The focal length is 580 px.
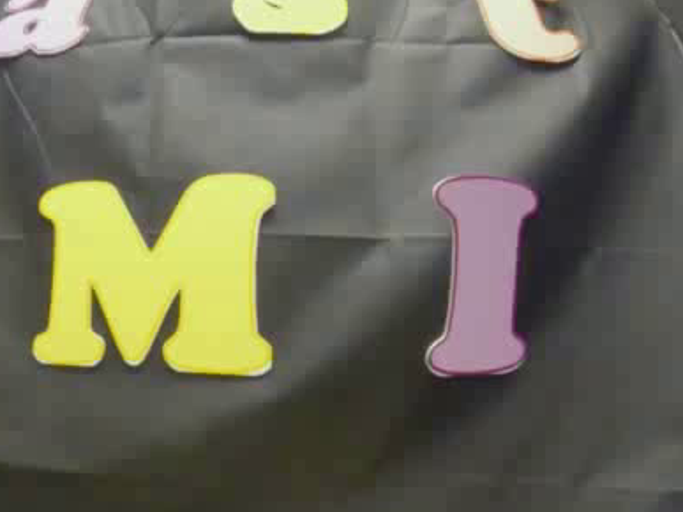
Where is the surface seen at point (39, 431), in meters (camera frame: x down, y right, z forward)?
(0.283, -0.427, 0.683)

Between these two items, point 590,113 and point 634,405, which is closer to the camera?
point 634,405

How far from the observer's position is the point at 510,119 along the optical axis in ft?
2.792

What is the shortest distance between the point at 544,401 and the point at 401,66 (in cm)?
60.9

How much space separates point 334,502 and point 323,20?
0.871 meters

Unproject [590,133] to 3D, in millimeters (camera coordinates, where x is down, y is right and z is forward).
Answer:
(-241, 425, 846)

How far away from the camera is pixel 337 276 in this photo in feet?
2.550

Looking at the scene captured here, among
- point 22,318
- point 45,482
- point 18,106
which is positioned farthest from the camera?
point 18,106

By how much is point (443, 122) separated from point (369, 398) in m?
0.478

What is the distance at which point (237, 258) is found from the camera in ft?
2.566

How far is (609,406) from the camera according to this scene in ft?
2.434

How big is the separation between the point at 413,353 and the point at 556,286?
0.802 ft

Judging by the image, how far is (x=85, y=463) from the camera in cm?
67.9

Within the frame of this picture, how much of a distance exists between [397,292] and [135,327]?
0.373 m

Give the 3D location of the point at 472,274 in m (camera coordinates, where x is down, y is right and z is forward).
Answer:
(0.022, 0.184, 0.775)

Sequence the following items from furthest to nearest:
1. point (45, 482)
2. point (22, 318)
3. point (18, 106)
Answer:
point (18, 106) > point (22, 318) > point (45, 482)

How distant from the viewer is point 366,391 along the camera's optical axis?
748mm

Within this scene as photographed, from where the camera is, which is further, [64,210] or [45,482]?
[64,210]

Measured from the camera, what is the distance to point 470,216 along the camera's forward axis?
0.794 meters

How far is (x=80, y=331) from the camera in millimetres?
740

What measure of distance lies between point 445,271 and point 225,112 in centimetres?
42.7

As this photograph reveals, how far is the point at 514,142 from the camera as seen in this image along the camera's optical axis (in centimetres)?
83.8

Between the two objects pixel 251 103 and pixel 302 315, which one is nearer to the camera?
pixel 302 315
